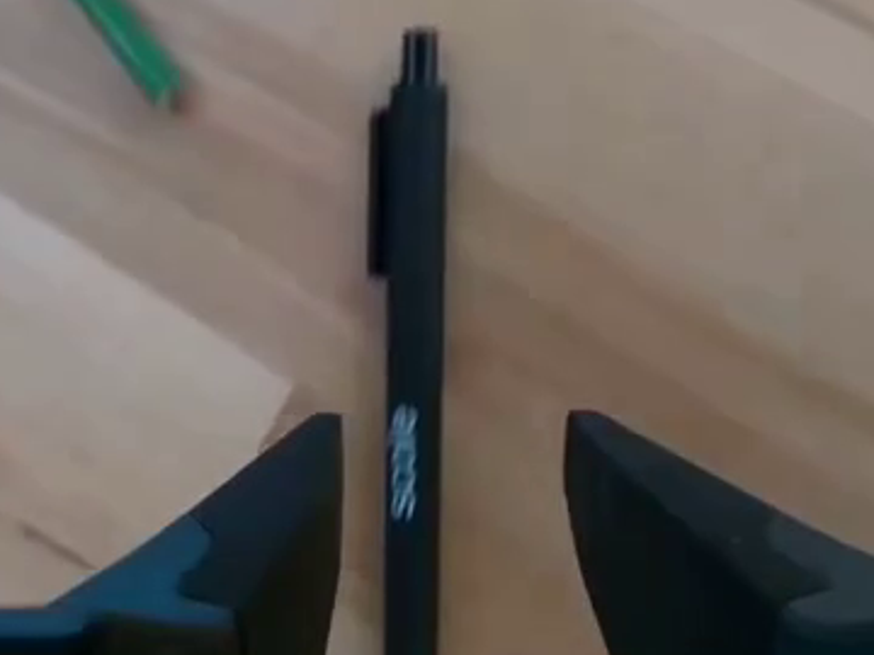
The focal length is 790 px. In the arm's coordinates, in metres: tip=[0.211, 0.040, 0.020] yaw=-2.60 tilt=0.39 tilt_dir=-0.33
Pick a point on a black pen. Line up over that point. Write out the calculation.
Black pen: pixel (409, 129)
Going straight down, the gripper lands at: (494, 401)
Error right in the image ≈ -0.014 m
Error up in the image ≈ 0.048 m
Image right, in the arm's axes = (cos(yaw), sin(yaw)) = (cos(-2.60), sin(-2.60)) = (-0.857, -0.516)
Image up, in the arm's axes = (-sin(yaw), cos(yaw)) = (0.516, -0.857)
Move = error right · image right + error up · image up = -0.014 · (-0.857, -0.516) + 0.048 · (0.516, -0.857) = (0.037, -0.034) m
Target = tip + move = (0.211, 0.040) + (0.037, -0.034) = (0.248, 0.006) m
Length of the move = √(0.037² + (-0.034)²) = 0.050 m
Lined up before the move (within 0.02 m)? 0.050 ≥ 0.02, so no
